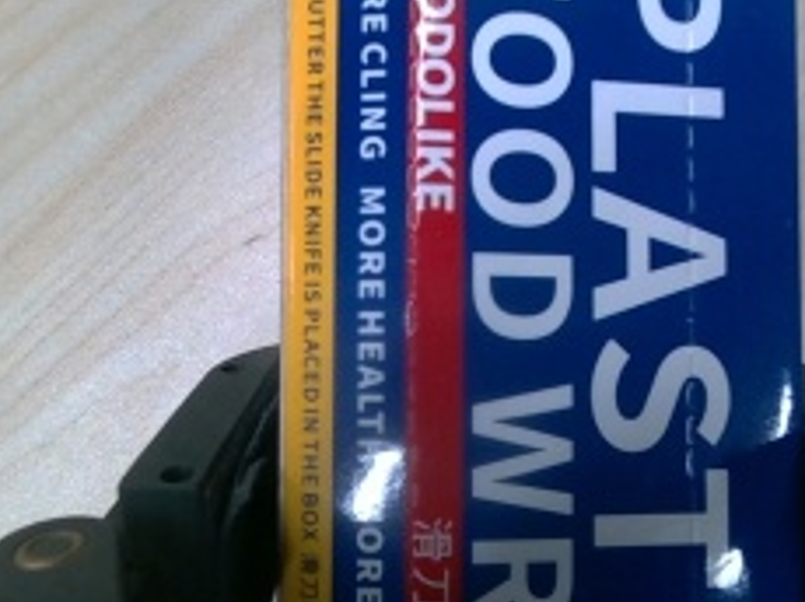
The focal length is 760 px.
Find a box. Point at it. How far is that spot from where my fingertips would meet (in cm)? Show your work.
Where the fingertips would meet: pixel (495, 400), depth ~ 11.4 cm
Box: pixel (540, 341), depth ~ 6.2 cm
Forward = object depth - fingertip depth = 6.2 - 11.4 = -5.2 cm
Right of the fingertips ~ -0.1 cm
Down from the fingertips ~ -0.8 cm
Total distance = sqrt(forward**2 + right**2 + down**2) = sqrt((-5.2)**2 + (-0.1)**2 + (-0.8)**2) = 5.3 cm
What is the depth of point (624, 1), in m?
0.064
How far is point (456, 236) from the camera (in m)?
0.064
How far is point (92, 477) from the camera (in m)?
0.120
